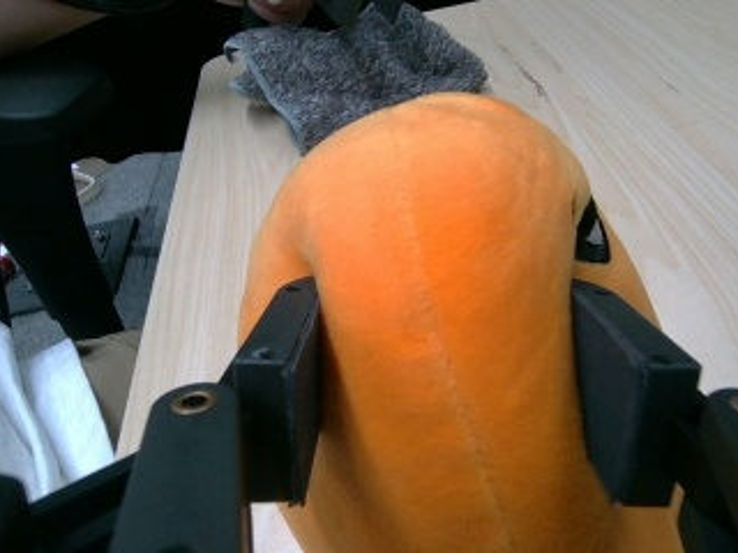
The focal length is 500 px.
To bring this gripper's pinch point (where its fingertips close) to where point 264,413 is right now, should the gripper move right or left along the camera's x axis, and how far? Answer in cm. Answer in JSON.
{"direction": "left", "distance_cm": 2.8}

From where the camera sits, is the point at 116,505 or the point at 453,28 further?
the point at 453,28

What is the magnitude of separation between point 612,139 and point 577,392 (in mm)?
269

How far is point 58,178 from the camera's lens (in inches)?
16.58

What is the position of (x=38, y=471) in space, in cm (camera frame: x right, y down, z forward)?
(-18.4, 10.9, 28.6)

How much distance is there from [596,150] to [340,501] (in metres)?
0.28

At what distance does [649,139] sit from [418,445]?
295 mm

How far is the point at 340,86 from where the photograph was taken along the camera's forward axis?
1.126 feet

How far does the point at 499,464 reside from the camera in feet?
0.24

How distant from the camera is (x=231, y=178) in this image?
0.34 meters

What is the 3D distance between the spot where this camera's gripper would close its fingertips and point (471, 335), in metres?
0.04

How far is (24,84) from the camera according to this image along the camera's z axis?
0.36 meters

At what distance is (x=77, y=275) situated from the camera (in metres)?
0.49

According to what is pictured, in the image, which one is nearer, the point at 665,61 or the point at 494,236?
the point at 494,236

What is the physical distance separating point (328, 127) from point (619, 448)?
0.985 feet

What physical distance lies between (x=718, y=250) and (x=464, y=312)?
216mm

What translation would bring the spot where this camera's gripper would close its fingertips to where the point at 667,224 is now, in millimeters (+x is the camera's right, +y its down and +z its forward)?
(137, -33, 134)

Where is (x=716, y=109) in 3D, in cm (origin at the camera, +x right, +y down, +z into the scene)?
(22.0, -10.6, 30.5)

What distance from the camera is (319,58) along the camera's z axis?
13.53 inches

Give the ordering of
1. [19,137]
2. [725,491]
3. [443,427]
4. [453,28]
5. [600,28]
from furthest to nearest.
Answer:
[453,28] > [600,28] > [19,137] > [443,427] > [725,491]

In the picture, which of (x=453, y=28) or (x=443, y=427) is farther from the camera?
(x=453, y=28)

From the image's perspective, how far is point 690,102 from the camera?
315 millimetres

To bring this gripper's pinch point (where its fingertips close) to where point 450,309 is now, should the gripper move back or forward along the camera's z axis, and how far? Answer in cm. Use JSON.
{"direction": "back", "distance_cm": 3.5}

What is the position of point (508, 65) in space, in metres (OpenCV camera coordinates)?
(0.110, -0.166, 0.388)

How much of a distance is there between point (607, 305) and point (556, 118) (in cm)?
28.1

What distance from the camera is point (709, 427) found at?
0.201ft

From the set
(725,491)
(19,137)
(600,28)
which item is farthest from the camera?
(600,28)
